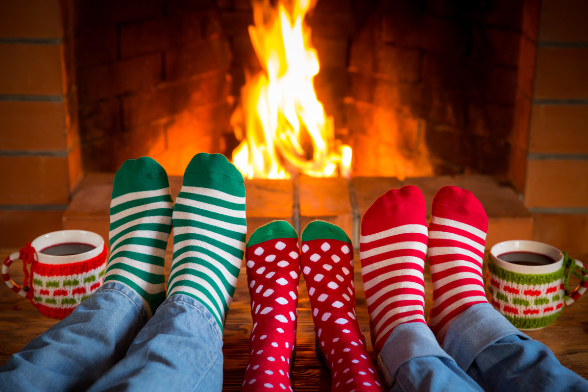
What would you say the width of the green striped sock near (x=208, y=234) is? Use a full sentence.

Side to side, the width of the green striped sock near (x=208, y=234) is about 10.0 cm.

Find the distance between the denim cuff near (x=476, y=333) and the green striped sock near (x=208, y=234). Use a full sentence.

The estimated distance from the green striped sock near (x=208, y=234) to the denim cuff near (x=476, y=333) is 40.2 cm.

